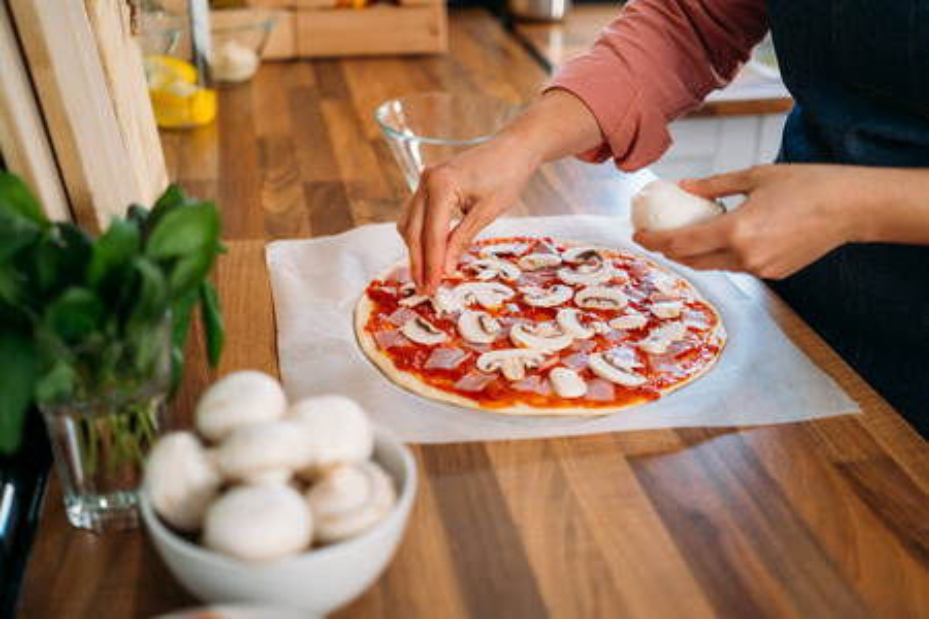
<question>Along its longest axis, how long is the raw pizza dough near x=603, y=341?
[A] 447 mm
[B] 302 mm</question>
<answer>[B]</answer>
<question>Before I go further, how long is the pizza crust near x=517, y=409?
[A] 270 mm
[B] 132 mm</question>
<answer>[A]</answer>
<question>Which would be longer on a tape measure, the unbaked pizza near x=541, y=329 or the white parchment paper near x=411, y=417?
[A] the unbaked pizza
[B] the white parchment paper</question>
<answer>[B]</answer>
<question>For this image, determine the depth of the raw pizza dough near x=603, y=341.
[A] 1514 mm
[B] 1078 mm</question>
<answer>[B]</answer>
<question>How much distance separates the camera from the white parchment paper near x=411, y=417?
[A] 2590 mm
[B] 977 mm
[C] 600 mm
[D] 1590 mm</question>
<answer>[B]</answer>
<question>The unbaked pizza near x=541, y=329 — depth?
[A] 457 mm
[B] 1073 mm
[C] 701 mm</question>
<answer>[B]</answer>
